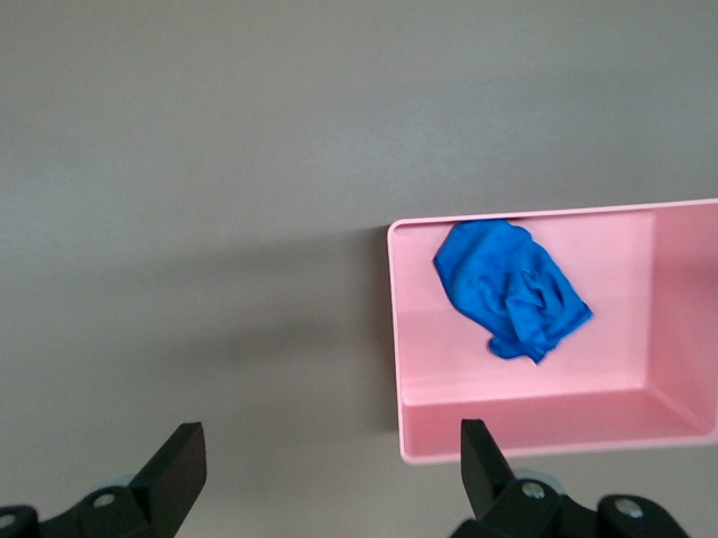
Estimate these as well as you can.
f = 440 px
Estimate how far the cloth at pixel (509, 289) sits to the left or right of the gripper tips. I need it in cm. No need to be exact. right 17 cm
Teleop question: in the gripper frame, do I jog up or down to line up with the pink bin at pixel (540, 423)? down
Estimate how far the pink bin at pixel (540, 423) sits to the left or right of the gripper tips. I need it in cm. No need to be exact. right 21 cm
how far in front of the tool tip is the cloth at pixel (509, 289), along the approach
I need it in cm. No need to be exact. approx. 30 cm
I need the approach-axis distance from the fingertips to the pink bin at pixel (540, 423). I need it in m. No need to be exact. approx. 0.29 m
